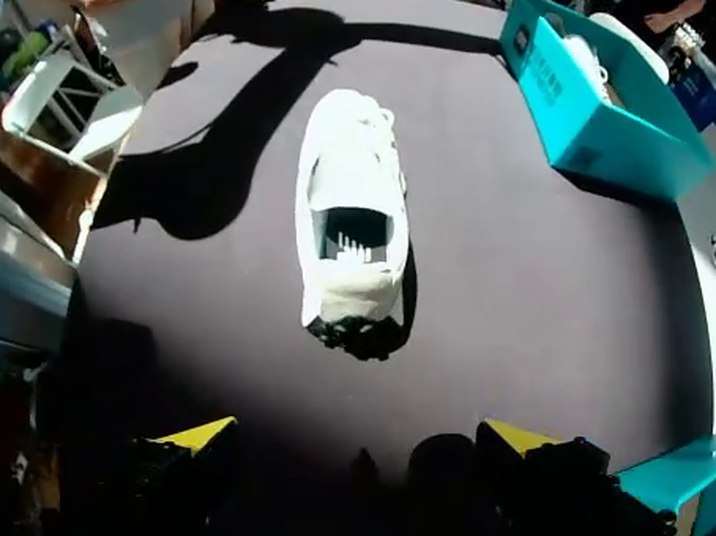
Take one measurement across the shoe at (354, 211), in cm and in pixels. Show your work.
Real size ≈ 8.7 cm
Edges: (295, 211), (406, 211)
Apparent size = 406 − 295 = 111 px
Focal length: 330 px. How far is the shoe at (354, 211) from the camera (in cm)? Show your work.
Distance = focal length × real size / apparent size = 330 × 8.7 / 111 = 25.9 cm
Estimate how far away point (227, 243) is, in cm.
33.8
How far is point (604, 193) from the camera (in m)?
0.379
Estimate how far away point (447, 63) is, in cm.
44.3
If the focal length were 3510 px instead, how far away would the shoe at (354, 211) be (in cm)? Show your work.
Distance = focal length × real size / apparent size = 3510 × 8.7 / 111 = 275.1 cm
